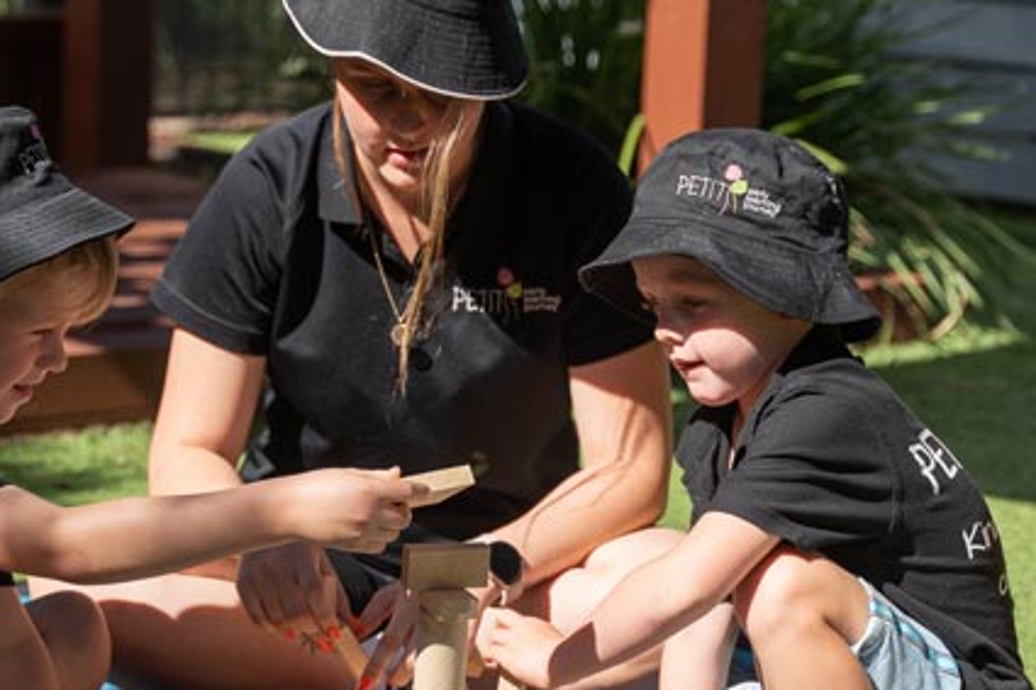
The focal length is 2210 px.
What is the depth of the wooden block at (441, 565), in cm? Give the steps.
Edge pixels: (401, 570), (490, 565)
Real size ≈ 10.8 cm
Size in pixels = √((490 - 401)² + (570 - 565)²) = 89 px
Depth = focal length · real size / size in pixels = 2210 · 10.8 / 89 = 268.2 cm
